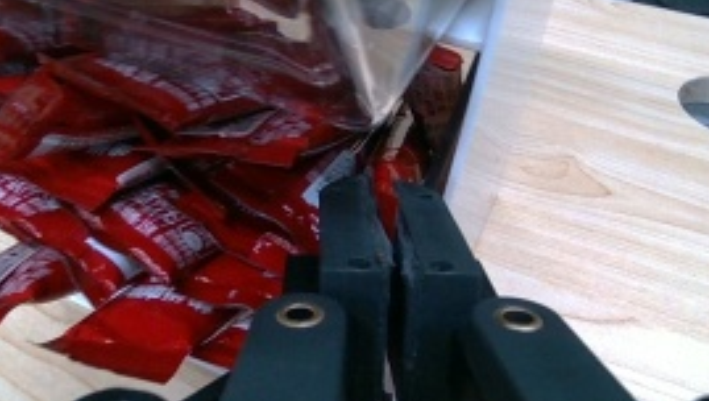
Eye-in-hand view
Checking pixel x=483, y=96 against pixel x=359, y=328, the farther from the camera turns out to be pixel x=483, y=96.
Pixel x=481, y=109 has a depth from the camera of 4 inches.
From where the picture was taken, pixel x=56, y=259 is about 4 inches away.
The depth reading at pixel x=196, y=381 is 8 inches.
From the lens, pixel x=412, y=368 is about 3 inches away.
